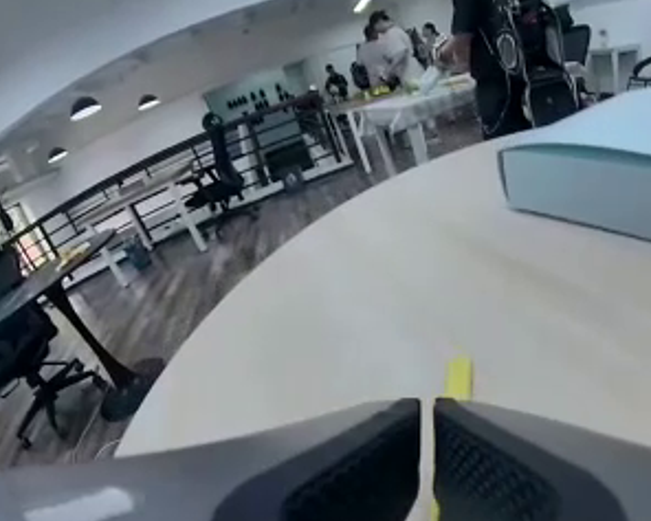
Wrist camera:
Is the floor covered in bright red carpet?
No, it's grey and looks like wood planks.
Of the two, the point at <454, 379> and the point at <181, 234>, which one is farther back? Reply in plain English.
The point at <181, 234> lies farther out.
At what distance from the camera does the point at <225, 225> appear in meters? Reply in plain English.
Close to 3.82 meters.
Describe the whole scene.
A gripper with dark textured pads is over a pale, round-edged tabletop, with a thin yellow item between its jaws and a light blue box at the right. Behind it is a large open room with desks, black office chairs, a dark railing and hanging lamps. Several people are standing around a table near the back.
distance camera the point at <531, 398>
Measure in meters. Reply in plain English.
Estimated at 0.14 meters.
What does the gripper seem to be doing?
Grasping or placing a thin yellow object.
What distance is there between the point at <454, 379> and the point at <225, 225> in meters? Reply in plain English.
Best guess: 3.87 meters.
